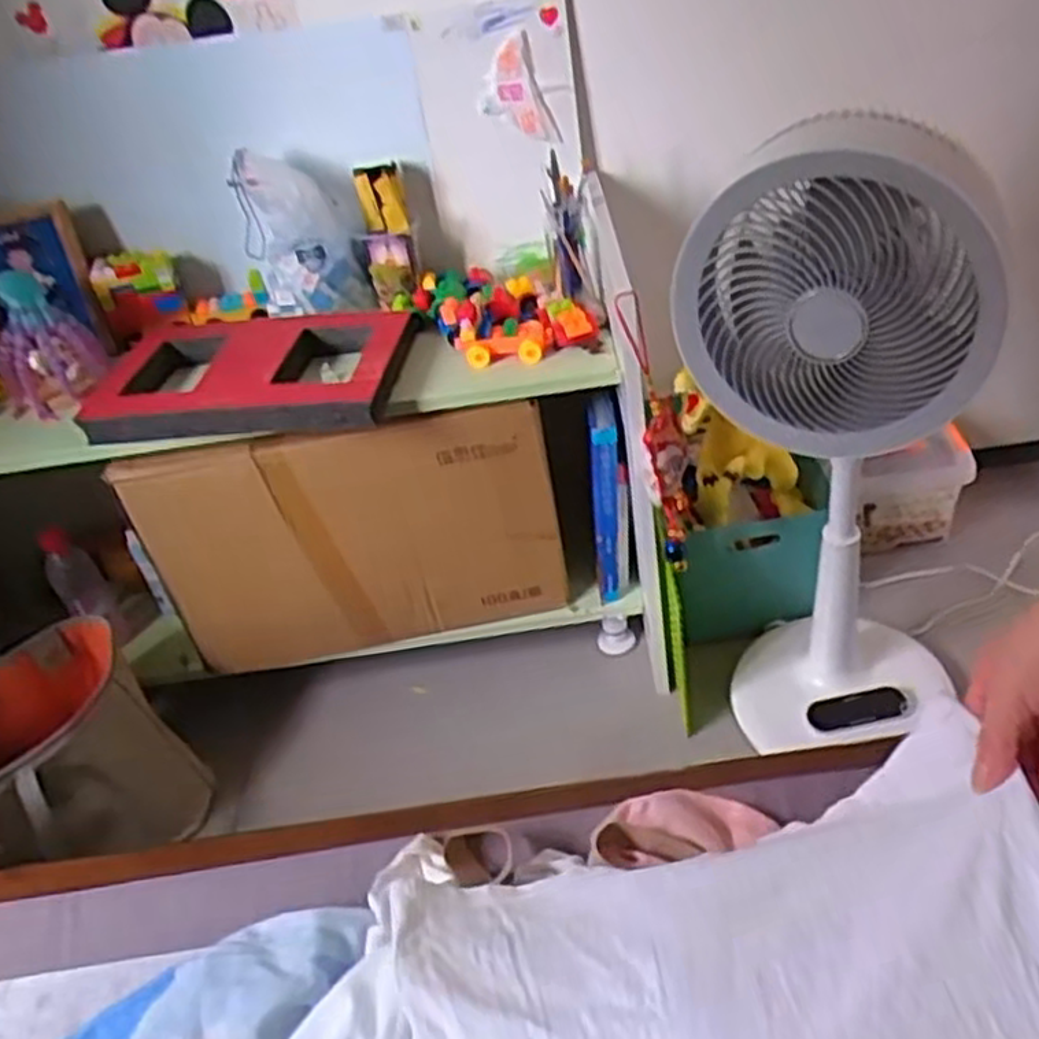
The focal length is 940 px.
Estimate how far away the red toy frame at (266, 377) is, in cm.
115.0
